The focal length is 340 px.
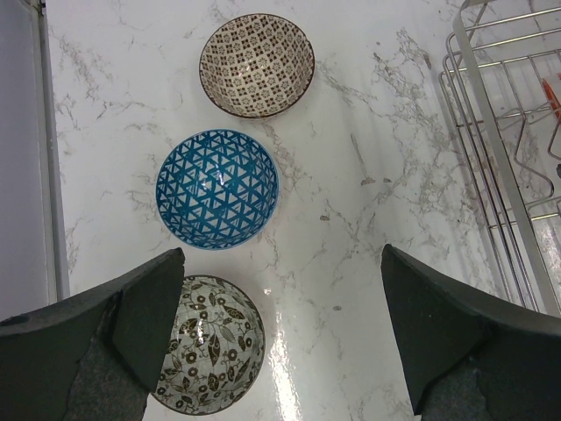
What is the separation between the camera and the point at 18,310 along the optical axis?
379 mm

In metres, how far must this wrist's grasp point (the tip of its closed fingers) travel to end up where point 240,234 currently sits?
0.20

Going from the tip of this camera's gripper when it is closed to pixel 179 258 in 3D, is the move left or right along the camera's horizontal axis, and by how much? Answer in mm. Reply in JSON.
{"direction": "left", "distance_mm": 43}

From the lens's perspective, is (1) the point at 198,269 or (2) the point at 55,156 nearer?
(1) the point at 198,269

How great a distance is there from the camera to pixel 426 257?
356mm

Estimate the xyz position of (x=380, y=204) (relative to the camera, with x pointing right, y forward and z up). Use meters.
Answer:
(0.102, 0.369, 0.007)

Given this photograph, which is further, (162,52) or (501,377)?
(162,52)

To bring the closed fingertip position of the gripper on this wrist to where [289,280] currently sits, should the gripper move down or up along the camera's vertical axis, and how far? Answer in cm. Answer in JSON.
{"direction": "down", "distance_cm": 5.3}

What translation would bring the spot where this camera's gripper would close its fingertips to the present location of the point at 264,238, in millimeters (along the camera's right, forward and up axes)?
(-21, 221, -10)

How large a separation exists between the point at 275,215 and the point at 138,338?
274 millimetres

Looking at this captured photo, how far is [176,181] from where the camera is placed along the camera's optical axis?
0.35 m

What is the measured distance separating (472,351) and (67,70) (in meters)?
0.51

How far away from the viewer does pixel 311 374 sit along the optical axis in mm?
341

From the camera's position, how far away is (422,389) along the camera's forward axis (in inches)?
4.15

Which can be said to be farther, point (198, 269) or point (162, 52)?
point (162, 52)

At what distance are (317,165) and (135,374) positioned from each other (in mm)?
308

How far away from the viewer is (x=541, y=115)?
37.6 cm

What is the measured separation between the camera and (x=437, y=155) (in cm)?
37.5

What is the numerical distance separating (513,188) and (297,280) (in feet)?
0.69

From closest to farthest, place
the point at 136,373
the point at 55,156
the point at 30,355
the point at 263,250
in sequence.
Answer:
the point at 30,355, the point at 136,373, the point at 263,250, the point at 55,156

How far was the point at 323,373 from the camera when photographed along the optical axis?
0.34m

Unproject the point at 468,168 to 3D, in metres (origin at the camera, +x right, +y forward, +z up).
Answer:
(0.198, 0.370, 0.046)

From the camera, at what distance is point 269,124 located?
0.40 meters

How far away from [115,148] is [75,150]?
0.160 feet

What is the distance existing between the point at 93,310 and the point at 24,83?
0.51 metres

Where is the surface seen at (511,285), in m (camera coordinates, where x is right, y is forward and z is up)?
(0.229, 0.345, -0.075)

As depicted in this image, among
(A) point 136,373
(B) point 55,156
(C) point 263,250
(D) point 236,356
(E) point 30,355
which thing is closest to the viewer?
(E) point 30,355
